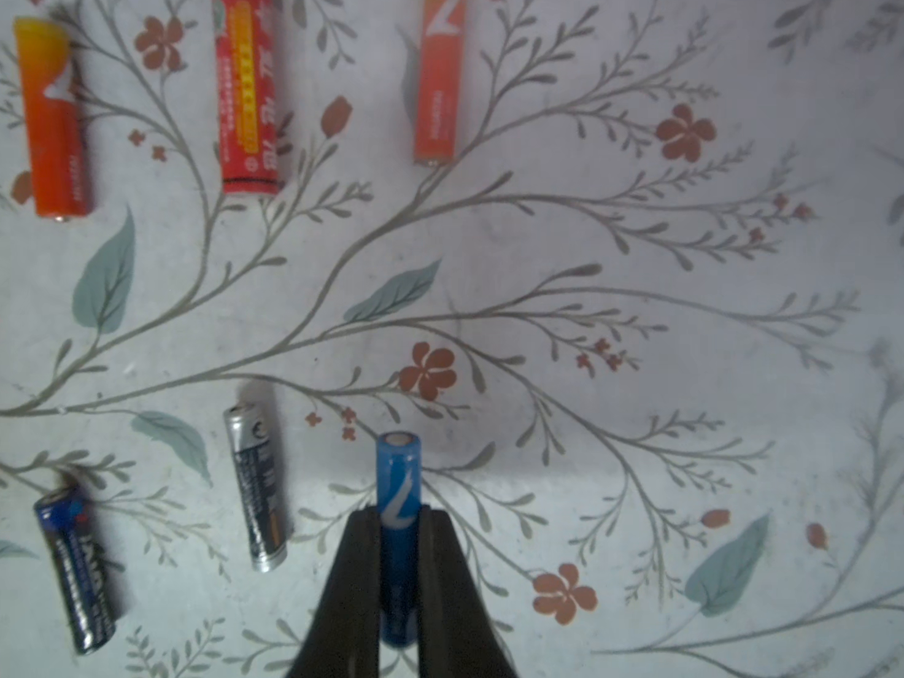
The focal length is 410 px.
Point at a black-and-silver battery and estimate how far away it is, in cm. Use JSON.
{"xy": [245, 423], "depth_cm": 10.9}
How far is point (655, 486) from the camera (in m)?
0.121
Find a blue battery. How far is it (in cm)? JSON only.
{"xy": [397, 461], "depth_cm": 8.4}
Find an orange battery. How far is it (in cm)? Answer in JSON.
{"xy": [45, 50], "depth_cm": 9.8}
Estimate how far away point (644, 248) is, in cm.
11.4
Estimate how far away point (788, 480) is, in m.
0.121
